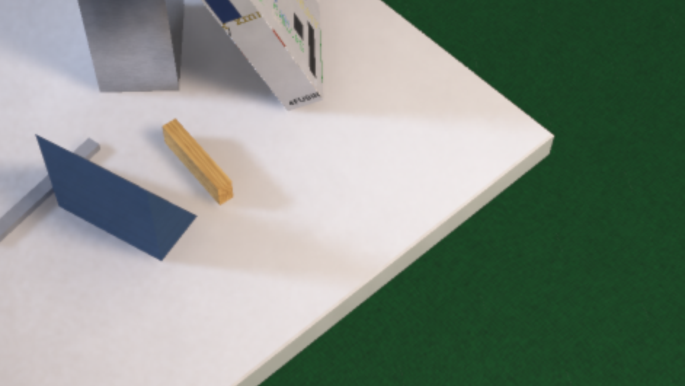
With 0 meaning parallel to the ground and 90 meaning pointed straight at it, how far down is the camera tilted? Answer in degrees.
55

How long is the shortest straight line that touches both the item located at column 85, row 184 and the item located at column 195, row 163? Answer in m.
0.020

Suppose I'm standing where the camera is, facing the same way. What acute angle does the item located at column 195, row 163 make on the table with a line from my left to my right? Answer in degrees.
51

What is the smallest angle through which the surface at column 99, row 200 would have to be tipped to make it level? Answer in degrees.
90

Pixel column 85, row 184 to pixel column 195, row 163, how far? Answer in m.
0.097

